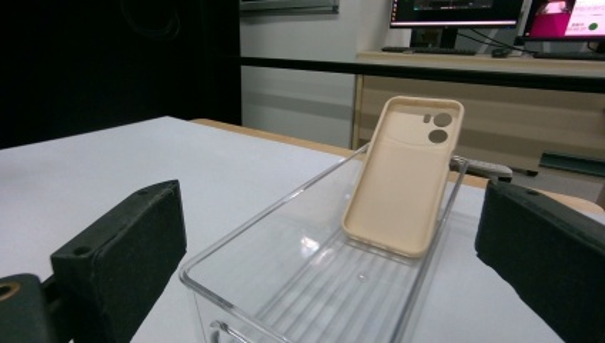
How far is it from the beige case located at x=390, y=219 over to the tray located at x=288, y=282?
Close to 4.3 in.
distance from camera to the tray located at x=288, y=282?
That's 9.4 in.
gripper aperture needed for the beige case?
That'd be about 3.0 in.
